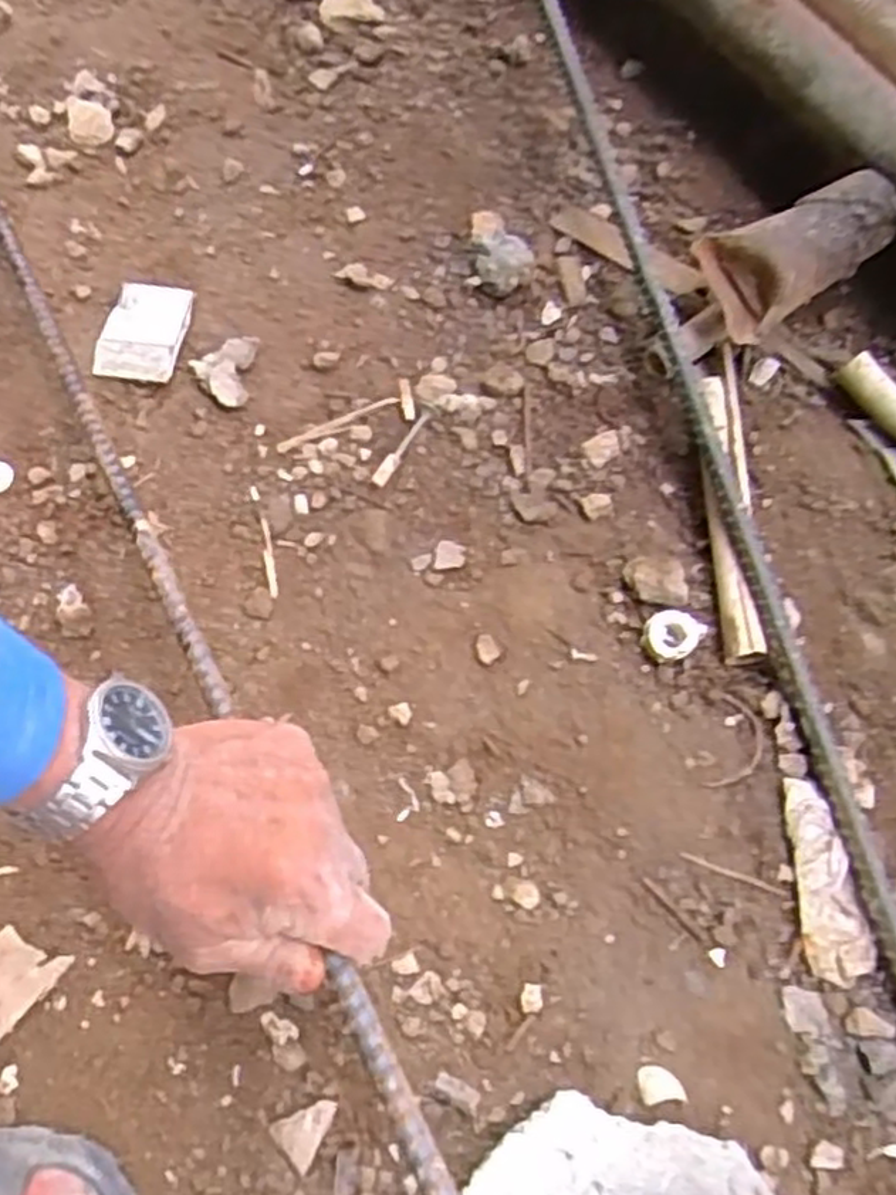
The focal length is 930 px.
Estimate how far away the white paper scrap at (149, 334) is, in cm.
59.4
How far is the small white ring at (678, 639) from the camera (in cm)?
48.5
